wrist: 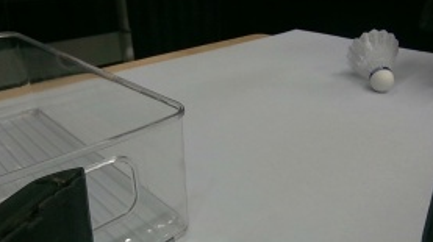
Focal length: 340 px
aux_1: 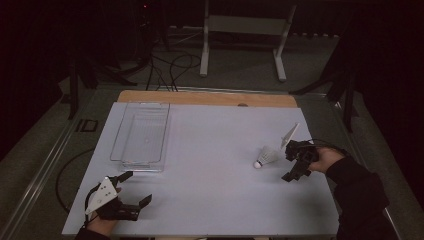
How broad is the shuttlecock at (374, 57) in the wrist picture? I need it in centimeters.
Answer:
roughly 6.1cm
